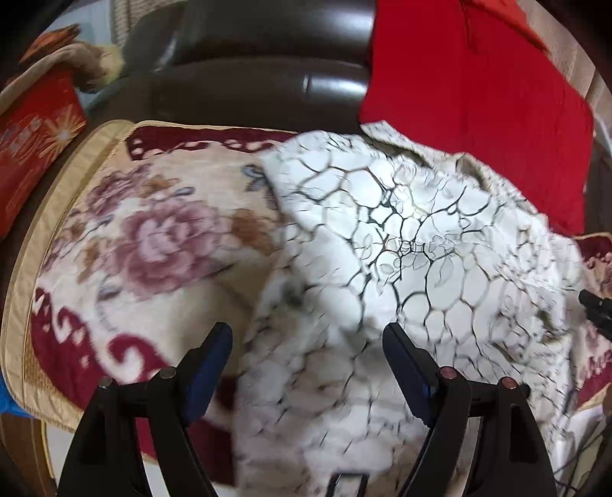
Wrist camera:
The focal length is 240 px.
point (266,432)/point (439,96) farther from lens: point (439,96)
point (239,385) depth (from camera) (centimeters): 14
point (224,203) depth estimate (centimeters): 25
